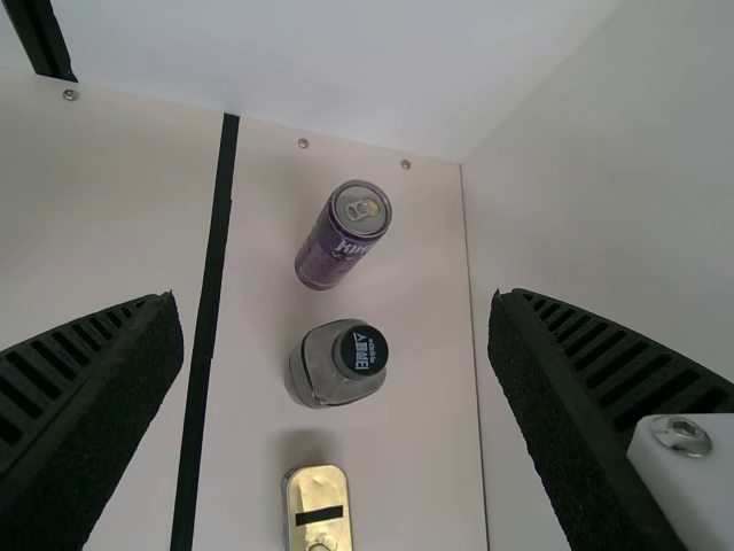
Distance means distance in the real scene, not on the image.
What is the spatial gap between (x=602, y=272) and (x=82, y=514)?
1.326ft

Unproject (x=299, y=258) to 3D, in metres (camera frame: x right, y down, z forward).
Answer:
(-0.072, -0.017, 0.481)

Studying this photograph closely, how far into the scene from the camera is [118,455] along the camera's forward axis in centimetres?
7.7

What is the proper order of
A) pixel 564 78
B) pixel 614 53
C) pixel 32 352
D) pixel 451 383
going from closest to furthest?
pixel 32 352 → pixel 614 53 → pixel 564 78 → pixel 451 383

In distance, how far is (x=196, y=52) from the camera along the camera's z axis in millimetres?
455

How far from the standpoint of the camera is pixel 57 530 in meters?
0.06

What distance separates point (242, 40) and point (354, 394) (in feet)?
1.17

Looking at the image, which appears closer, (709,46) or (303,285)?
(709,46)

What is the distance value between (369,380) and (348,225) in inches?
4.99

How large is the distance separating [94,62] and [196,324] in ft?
0.97

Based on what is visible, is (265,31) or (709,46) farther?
(265,31)

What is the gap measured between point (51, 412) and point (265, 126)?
534mm

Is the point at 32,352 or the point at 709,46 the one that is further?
the point at 709,46

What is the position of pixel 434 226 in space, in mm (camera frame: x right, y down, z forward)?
(87, -63, 591)

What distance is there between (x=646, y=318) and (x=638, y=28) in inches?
9.66

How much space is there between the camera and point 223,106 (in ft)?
1.74

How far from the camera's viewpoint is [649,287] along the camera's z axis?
0.34 m

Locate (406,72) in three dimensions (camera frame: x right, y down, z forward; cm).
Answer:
(4.2, -21.8, 48.4)

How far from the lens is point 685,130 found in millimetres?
329

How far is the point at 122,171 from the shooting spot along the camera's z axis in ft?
1.56

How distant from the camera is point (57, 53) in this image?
456mm

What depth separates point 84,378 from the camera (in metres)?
0.07

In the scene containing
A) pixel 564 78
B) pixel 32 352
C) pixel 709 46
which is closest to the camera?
pixel 32 352
